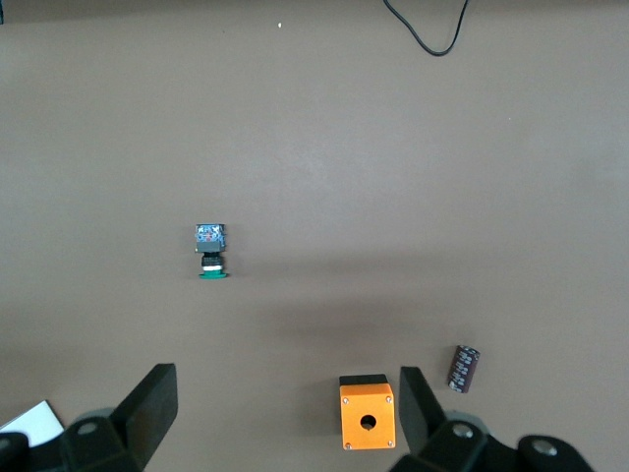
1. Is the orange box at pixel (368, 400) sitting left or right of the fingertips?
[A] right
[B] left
A
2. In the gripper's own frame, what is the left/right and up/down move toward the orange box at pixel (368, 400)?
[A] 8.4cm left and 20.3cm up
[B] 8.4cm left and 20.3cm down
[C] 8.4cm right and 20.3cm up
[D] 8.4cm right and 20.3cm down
D
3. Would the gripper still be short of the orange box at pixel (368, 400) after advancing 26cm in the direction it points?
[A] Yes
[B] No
A
